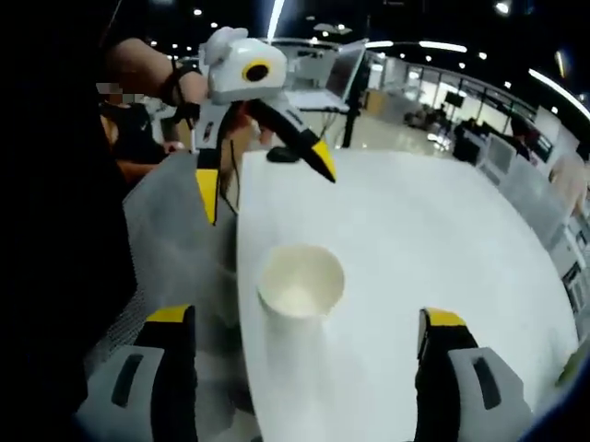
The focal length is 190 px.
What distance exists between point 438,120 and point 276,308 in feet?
19.099

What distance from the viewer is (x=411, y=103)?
378.1cm

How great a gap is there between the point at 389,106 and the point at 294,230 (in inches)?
206.90

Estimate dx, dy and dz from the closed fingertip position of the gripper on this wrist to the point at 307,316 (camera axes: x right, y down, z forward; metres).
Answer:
(-0.010, 0.013, 0.007)

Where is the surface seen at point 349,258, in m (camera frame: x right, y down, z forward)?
(0.072, 0.055, 0.305)

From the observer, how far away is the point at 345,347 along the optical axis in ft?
0.667

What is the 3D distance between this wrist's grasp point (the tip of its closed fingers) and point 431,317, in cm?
7.4

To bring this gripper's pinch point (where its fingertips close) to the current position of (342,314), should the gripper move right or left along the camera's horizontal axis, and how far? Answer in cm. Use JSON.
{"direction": "right", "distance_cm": 3.8}

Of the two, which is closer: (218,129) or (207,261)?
(218,129)

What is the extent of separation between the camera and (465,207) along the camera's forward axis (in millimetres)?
458

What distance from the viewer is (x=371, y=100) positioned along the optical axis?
4088mm

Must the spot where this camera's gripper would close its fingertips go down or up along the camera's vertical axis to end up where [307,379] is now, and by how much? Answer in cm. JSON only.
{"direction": "down", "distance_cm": 12.3}

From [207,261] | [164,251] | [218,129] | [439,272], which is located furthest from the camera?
[439,272]

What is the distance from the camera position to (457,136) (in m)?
3.136

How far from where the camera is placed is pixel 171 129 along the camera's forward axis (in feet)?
4.759

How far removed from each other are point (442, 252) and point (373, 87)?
5408 mm

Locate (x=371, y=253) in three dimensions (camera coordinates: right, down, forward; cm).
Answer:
(11.1, 5.0, 31.5)

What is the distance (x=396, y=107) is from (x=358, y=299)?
5.366 metres

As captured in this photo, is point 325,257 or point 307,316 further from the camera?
point 325,257

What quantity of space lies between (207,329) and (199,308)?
0.029 m

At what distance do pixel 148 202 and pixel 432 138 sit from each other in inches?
222.17

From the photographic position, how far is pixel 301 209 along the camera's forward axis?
383mm

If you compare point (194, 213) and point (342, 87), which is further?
point (342, 87)

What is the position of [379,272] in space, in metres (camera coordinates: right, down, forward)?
(0.118, 0.076, 0.288)

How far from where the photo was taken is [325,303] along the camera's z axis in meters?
0.145

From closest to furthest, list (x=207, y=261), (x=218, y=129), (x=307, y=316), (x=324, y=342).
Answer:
1. (x=307, y=316)
2. (x=218, y=129)
3. (x=324, y=342)
4. (x=207, y=261)

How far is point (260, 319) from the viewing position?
0.224 m
